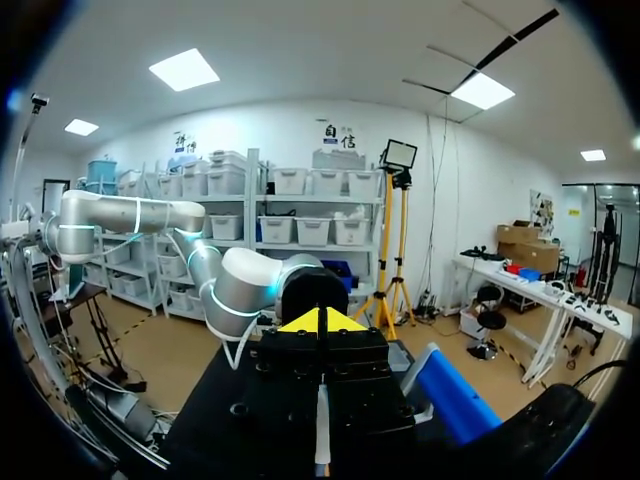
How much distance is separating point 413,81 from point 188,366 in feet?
11.046

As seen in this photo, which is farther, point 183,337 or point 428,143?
point 428,143

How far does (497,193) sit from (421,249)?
167.4 centimetres

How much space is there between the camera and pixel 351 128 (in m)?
2.242

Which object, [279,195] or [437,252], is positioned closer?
[279,195]

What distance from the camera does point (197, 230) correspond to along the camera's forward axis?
21.89 inches

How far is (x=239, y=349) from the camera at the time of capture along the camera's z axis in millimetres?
308

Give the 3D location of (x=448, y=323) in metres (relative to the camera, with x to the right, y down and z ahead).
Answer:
(1.493, 1.082, 2.055)

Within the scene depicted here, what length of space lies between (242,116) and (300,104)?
728 mm

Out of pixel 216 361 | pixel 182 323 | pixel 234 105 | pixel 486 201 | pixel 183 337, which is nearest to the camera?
pixel 216 361

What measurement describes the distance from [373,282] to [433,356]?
179.9cm

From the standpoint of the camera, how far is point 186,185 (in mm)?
1725

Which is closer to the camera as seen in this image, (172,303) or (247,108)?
(172,303)

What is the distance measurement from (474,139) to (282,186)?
9.252ft

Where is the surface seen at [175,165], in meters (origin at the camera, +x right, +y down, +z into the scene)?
(-1.964, -0.898, 2.172)

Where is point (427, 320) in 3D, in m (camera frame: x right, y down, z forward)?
(1.246, 1.051, 2.181)

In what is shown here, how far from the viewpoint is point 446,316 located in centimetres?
222.0

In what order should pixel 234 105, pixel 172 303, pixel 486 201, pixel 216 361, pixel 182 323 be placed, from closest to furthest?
pixel 216 361, pixel 182 323, pixel 172 303, pixel 234 105, pixel 486 201

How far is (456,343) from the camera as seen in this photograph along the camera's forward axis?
1631 millimetres

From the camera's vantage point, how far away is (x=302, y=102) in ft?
7.168

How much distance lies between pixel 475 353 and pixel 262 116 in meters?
3.458

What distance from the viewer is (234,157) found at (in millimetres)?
1762

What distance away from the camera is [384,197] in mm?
1767
